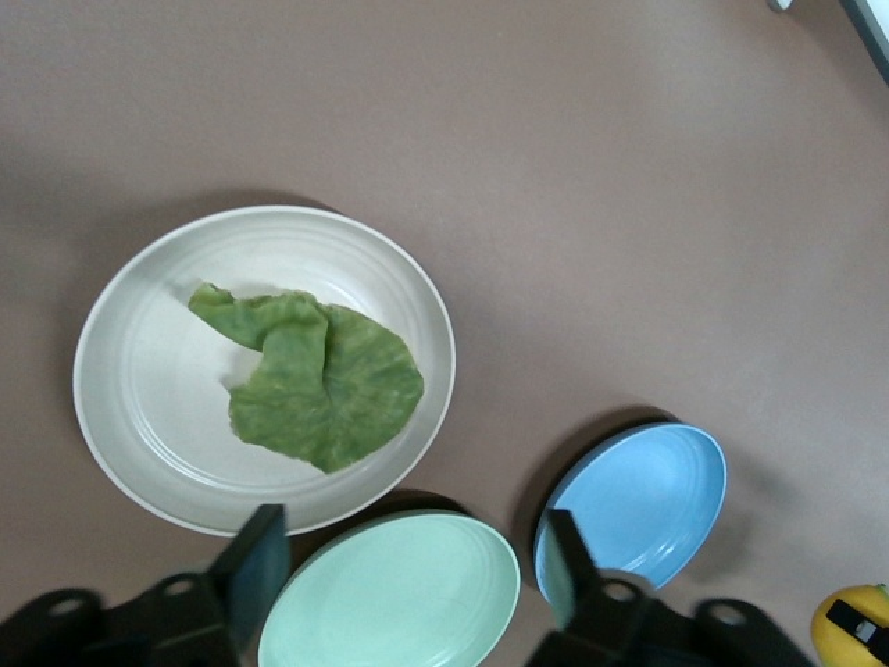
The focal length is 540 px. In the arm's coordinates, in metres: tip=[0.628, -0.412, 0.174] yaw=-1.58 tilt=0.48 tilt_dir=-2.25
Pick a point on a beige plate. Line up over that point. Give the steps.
Beige plate: at (140, 335)
Spot straight below the gripper: (323, 357)
Error right in the picture ≈ -0.087 m
Error up in the picture ≈ 0.024 m
Picture right, in the arm's axes = (cos(yaw), sin(yaw)) = (cos(-1.58), sin(-1.58)) = (-0.009, -1.000)
Picture up, in the arm's axes = (-sin(yaw), cos(yaw)) = (1.000, -0.009)
Move = error right * picture right + error up * picture up = -0.087 * (-0.009, -1.000) + 0.024 * (1.000, -0.009) = (0.025, 0.087) m
Goal = tip + move = (0.628, -0.412) + (0.025, 0.087) = (0.653, -0.325) m
Distance to move = sqrt(0.025^2 + 0.087^2) = 0.091 m
Lined up before the move (within 0.02 m)? 0.091 >= 0.02, so no
